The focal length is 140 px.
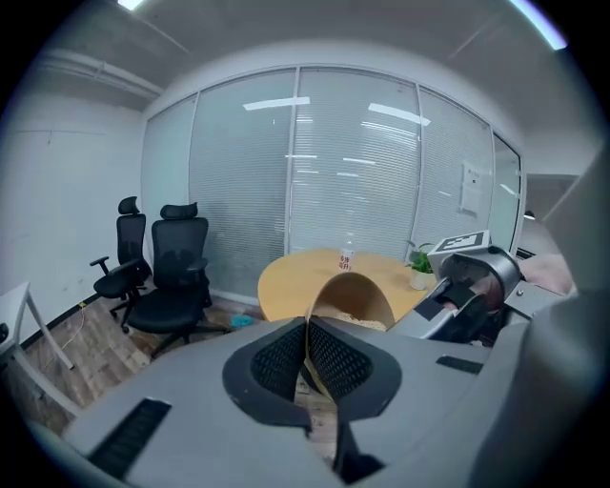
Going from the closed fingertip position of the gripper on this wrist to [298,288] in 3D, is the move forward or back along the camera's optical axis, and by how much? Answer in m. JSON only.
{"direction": "forward", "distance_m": 0.484}

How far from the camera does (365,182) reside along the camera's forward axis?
103.5cm

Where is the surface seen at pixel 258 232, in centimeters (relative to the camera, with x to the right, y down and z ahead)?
(-41.9, -12.7, 127.0)

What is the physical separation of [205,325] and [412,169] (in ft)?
7.598

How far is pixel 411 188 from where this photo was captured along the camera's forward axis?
99.2cm

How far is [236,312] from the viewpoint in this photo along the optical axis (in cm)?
137.0

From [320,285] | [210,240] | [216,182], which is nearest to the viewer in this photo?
[320,285]

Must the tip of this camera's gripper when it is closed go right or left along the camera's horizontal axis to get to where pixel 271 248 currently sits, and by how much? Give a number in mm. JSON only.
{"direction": "left", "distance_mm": 317}

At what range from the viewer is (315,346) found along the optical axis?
9.4cm

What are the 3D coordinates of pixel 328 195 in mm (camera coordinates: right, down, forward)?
(186, -400, 1101)

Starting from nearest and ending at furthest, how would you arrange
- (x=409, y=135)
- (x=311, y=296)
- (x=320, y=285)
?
(x=311, y=296) < (x=320, y=285) < (x=409, y=135)

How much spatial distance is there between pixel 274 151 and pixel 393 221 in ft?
3.760

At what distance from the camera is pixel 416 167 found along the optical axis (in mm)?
936

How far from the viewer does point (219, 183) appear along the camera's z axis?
3.874 ft

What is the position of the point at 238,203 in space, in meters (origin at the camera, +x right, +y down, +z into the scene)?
(-0.602, -0.388, 1.216)

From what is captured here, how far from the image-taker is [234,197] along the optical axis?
120.5 cm

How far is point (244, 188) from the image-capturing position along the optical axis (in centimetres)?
117.3

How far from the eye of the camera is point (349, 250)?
2.012 ft

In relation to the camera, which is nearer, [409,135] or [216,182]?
[409,135]

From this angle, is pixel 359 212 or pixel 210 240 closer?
pixel 359 212

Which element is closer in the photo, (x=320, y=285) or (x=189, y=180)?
(x=320, y=285)

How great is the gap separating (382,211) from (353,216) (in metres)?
0.253

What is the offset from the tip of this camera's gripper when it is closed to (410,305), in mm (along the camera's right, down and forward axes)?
(415, 186, 370)

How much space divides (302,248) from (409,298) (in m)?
0.886

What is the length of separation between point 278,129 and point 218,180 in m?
0.716

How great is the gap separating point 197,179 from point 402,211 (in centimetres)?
194.4

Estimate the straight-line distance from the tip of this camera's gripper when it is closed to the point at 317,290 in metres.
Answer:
0.495
